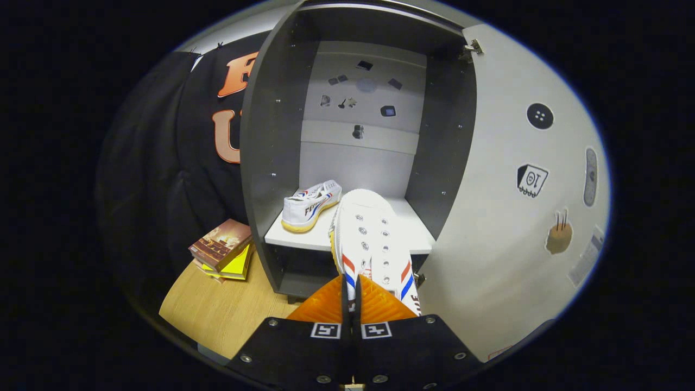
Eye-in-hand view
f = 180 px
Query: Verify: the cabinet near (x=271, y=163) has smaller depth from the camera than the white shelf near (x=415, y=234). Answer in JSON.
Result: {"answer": true}
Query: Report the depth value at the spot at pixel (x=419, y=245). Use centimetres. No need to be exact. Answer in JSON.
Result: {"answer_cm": 33}
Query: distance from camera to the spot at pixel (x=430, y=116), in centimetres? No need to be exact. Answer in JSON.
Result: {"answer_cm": 40}
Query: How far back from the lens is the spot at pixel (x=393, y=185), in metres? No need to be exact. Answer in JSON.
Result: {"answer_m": 0.57}
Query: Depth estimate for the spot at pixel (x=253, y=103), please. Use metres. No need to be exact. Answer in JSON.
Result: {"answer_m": 0.18}
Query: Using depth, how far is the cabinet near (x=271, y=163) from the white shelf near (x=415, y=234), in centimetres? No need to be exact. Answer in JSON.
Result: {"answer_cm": 34}
